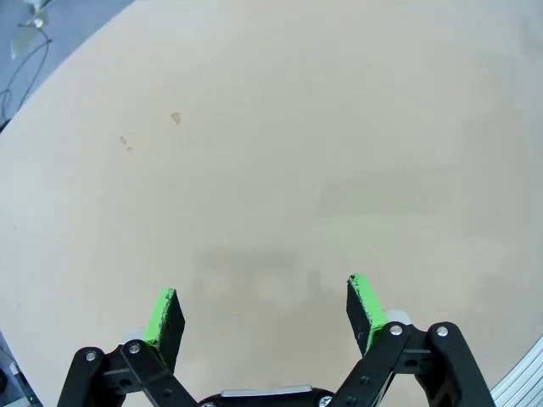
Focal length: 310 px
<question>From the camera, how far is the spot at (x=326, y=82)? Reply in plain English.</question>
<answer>Looks like 0.260 m.</answer>
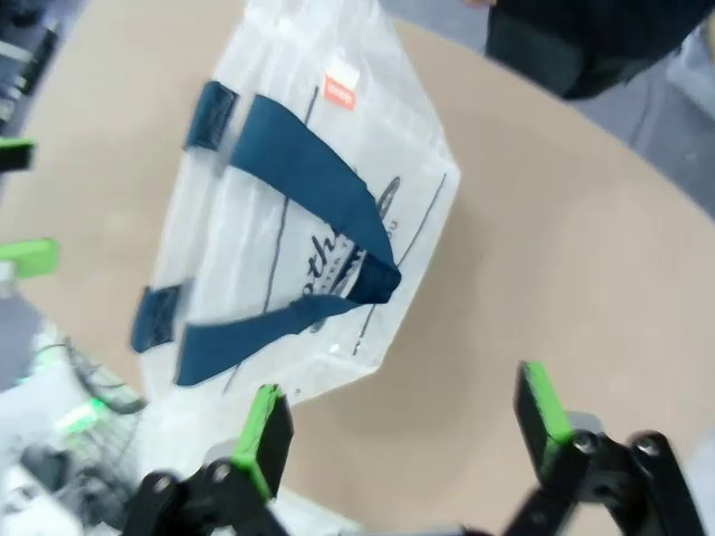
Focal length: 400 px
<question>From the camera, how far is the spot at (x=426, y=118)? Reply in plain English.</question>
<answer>Looks like 0.349 m.</answer>
